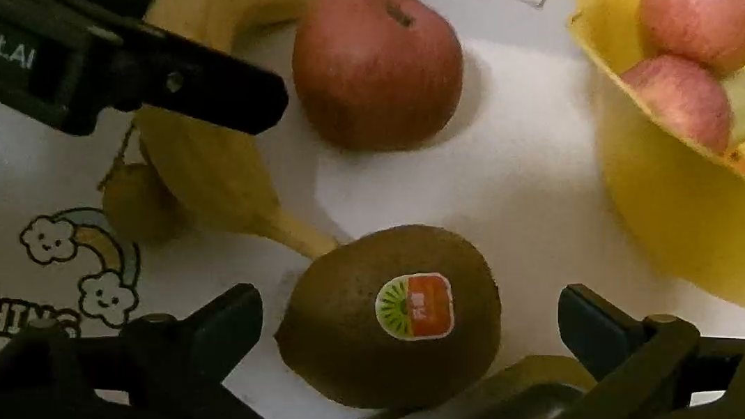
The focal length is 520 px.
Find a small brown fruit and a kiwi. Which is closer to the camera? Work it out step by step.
Small brown fruit: pixel (140, 204), depth ≈ 16.0 cm
Kiwi: pixel (397, 327), depth ≈ 13.5 cm
Comparison: 13.5 < 16.0
Answer: kiwi
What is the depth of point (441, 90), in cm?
20.0
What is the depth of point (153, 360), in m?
0.073
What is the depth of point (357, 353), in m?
0.136
